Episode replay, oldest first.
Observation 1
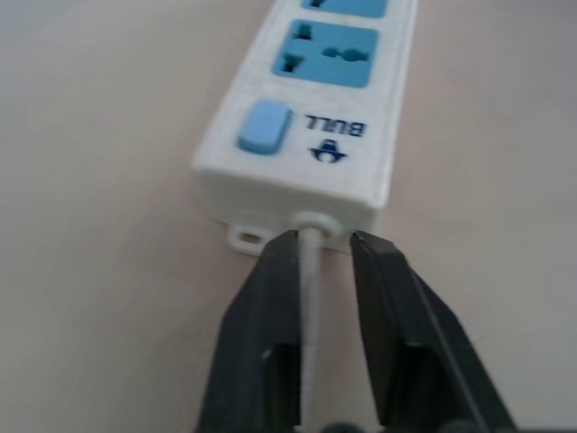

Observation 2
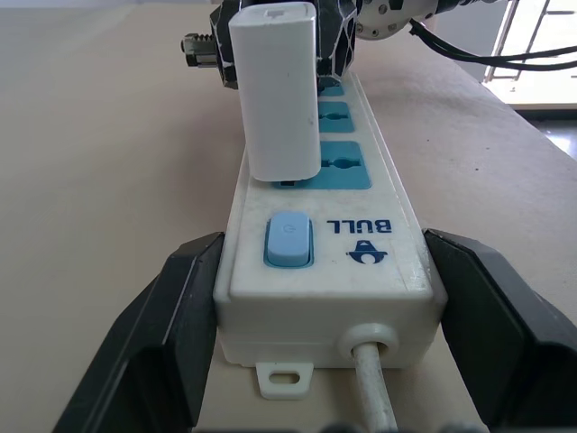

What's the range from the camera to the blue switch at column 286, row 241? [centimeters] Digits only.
9.4
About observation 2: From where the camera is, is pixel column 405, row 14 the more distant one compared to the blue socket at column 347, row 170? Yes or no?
Yes.
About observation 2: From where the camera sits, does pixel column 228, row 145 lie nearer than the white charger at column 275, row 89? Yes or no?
No.
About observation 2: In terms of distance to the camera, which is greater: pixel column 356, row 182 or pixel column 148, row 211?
pixel column 148, row 211
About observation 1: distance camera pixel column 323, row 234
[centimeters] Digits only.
10.8
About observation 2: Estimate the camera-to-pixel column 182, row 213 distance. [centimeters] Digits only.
15.5
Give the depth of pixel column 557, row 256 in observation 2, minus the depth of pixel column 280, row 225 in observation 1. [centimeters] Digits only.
2.3
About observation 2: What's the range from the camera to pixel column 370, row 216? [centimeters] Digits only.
10.6
